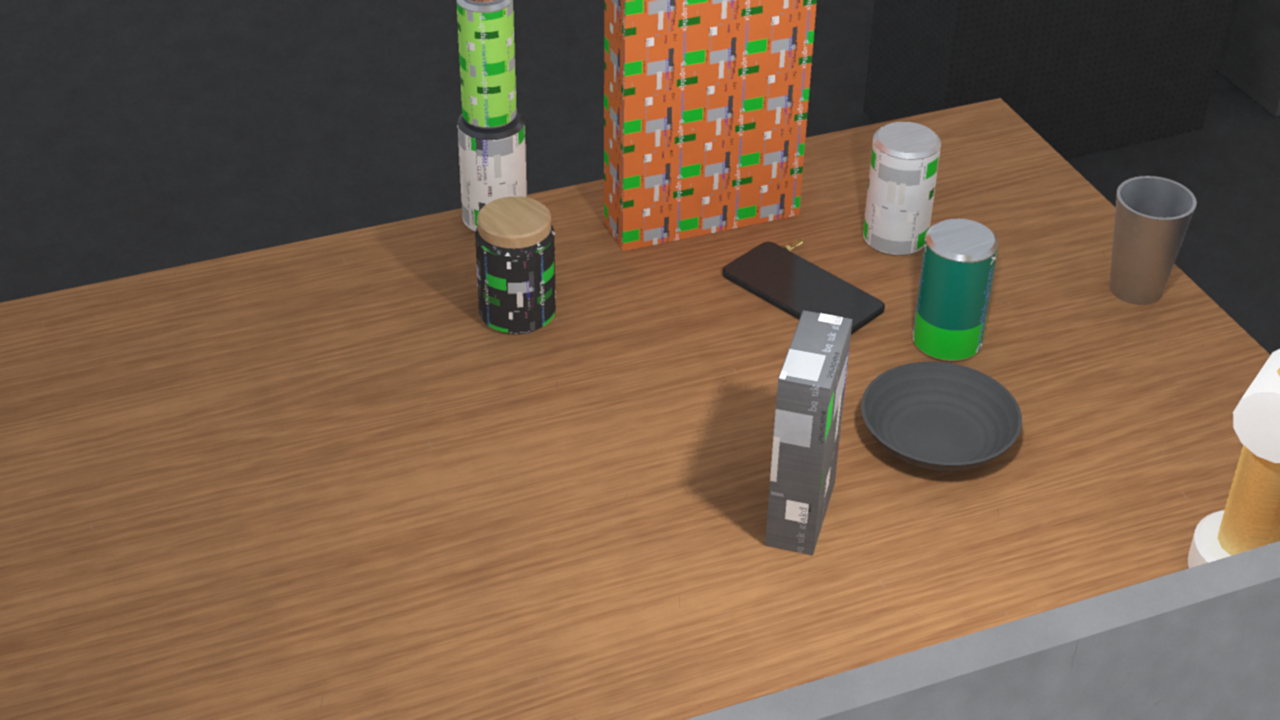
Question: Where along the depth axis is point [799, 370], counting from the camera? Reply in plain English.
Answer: Along the camera's viewing axis, point [799, 370] is 4.8 ft out.

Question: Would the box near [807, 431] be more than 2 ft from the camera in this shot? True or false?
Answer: True.

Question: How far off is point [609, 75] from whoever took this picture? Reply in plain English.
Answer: From where the picture was taken, point [609, 75] is about 5.9 ft away.

